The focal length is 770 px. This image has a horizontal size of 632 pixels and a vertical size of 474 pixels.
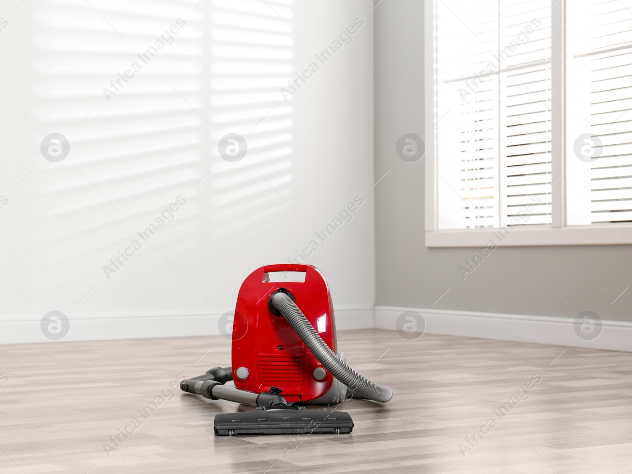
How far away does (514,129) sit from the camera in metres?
4.29

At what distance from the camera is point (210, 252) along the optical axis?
178 inches

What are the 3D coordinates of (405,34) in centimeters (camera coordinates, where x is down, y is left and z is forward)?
(-129, -57, 491)

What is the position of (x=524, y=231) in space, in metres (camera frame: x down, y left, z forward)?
(-0.03, -1.11, 4.11)

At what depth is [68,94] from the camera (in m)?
4.19

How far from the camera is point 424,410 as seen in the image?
2.15m

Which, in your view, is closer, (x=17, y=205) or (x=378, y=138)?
(x=17, y=205)

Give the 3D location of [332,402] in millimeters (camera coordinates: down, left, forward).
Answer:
(471, -48, 2189)

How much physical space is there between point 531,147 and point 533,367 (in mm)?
1513

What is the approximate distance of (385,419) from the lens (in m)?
2.01

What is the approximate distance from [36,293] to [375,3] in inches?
113

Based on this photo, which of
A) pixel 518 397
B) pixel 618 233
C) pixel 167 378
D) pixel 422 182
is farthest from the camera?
pixel 422 182

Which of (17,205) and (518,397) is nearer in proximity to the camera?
(518,397)

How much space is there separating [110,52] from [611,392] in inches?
125

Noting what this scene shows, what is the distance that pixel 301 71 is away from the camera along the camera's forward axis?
16.0 ft

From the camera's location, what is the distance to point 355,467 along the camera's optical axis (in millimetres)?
1512

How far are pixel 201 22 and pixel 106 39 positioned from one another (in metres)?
0.58

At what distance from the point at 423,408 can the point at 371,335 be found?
2.35 m

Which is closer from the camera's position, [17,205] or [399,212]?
[17,205]

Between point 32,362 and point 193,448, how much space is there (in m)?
1.81

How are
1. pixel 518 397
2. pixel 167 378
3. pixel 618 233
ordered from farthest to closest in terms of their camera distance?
pixel 618 233 > pixel 167 378 > pixel 518 397

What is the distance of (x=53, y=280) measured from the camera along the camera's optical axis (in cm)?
409

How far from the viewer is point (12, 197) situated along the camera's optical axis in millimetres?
4012
